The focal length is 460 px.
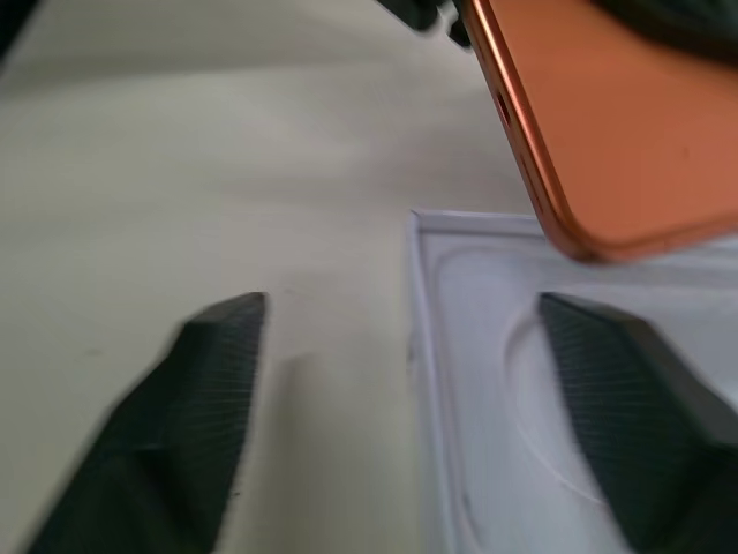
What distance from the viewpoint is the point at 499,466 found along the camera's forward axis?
0.337ft

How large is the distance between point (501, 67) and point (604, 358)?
0.066 m

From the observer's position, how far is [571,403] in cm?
8.4

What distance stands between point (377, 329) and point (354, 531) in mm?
48

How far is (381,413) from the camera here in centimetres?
10.8

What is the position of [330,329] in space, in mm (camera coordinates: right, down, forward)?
(-9, 14, 119)

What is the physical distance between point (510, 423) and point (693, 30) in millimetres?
97

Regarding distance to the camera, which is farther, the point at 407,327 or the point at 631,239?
the point at 407,327

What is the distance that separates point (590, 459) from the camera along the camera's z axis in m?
0.076

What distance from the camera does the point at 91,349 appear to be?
0.105 m

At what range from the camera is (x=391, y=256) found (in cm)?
13.4

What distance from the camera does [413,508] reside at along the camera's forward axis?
9.7 centimetres

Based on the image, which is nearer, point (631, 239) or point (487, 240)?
point (631, 239)

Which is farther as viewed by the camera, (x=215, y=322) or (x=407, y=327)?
(x=407, y=327)

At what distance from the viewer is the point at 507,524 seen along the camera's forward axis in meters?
0.096

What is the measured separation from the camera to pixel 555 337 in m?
0.092

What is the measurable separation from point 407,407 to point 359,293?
0.034 metres

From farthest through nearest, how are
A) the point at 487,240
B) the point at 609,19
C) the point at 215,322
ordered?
the point at 487,240
the point at 609,19
the point at 215,322

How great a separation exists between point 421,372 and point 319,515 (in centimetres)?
4.1

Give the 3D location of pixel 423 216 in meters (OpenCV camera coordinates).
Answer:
(0.019, -0.019, 0.143)

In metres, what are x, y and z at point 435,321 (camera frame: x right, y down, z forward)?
(0.019, 0.012, 0.123)

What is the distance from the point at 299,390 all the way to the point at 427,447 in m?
0.033

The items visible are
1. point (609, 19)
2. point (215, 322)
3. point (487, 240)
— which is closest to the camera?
point (215, 322)
